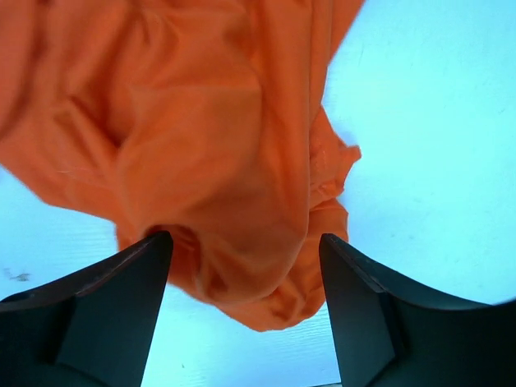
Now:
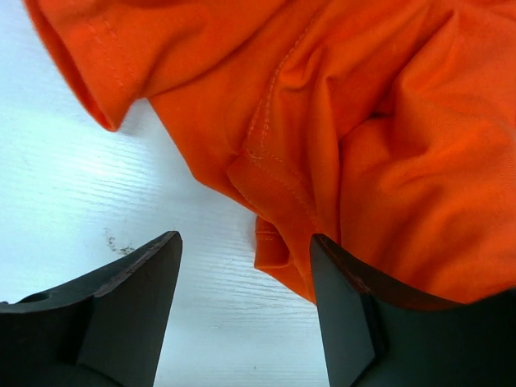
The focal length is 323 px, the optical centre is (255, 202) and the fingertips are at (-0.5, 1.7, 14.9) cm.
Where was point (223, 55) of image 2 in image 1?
[12, 102]
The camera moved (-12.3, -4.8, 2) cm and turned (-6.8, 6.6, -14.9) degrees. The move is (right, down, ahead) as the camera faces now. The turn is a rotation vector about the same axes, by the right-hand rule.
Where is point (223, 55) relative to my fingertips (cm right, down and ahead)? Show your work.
Match in image 1: (12, 102)
Lens distortion: small
Corrected for the turn = (12, 102) rotated by (6.8, -6.6, 14.9) degrees = (-23, -30)
Parallax in x = -23 - 223 = -246 px
Pixels from centre = -23 - 255 = -278 px
Depth = (focal length × move right - pixels from centre × move ahead) / parallax = (323 × (-12.3) - (-278) × 2) / (-246) = (-3972.9 - (-556)) / (-246) = -3416.9 / (-246) = 13.9 cm
Right of the camera = (x - centre x) × depth / focal length = (223 - 255) × 13.9 / 323 = -1.4 cm
Down from the camera = (y - centre y) × depth / focal length = (55 - 202) × 13.9 / 323 = -6.3 cm
Offset = (right, down, depth) - fingertips = (-1.4, -6.3, 13.9) - (-0.5, 1.7, 14.9) = (-0.9, -8.0, -1.0) cm
If I closed now, would that point be between the fingertips? no
